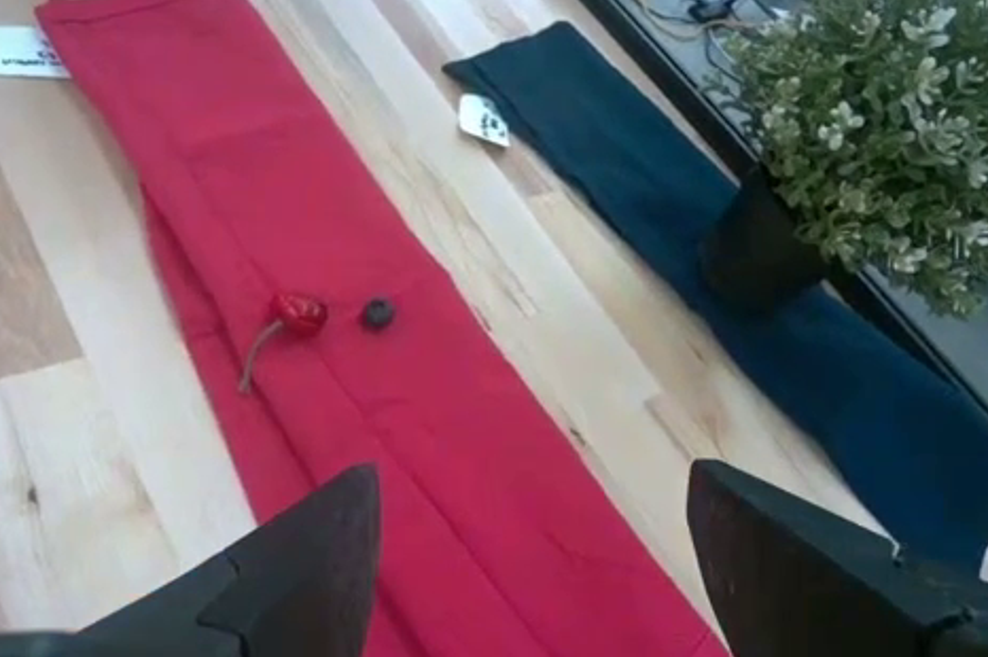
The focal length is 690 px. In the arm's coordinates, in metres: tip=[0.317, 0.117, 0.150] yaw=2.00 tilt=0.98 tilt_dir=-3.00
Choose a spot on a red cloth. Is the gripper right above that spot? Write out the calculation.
Red cloth: pixel (406, 386)
Spot straight below the gripper: (314, 654)
Gap right in the picture ≈ 0.029 m
Gap up in the picture ≈ 0.118 m
Picture right, in the arm's axes = (cos(yaw), sin(yaw)) = (cos(2.00), sin(2.00)) = (-0.416, 0.909)
Picture up, in the arm's axes = (-sin(yaw), cos(yaw)) = (-0.909, -0.416)
Move = gap right · picture right + gap up · picture up = 0.029 · (-0.416, 0.909) + 0.118 · (-0.909, -0.416) = (-0.119, -0.023) m
Goal = tip + move = (0.317, 0.117) + (-0.119, -0.023) = (0.198, 0.094) m
Distance to move = √((-0.119)² + (-0.023)²) = 0.121 m
Lined up (within 0.02 m)? 0.121 ≥ 0.02, so no
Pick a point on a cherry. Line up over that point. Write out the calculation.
Cherry: pixel (295, 314)
Spot straight below the gripper: (314, 654)
Gap right in the picture ≈ -0.026 m
Gap up in the picture ≈ 0.133 m
Picture right, in the arm's axes = (cos(yaw), sin(yaw)) = (cos(2.00), sin(2.00)) = (-0.416, 0.909)
Picture up, in the arm's axes = (-sin(yaw), cos(yaw)) = (-0.909, -0.416)
Move = gap right · picture right + gap up · picture up = -0.026 · (-0.416, 0.909) + 0.133 · (-0.909, -0.416) = (-0.110, -0.079) m
Goal = tip + move = (0.317, 0.117) + (-0.110, -0.079) = (0.207, 0.038) m
Distance to move = √((-0.110)² + (-0.079)²) = 0.135 m
Lined up before moving (within 0.02 m)? 0.135 ≥ 0.02, so no
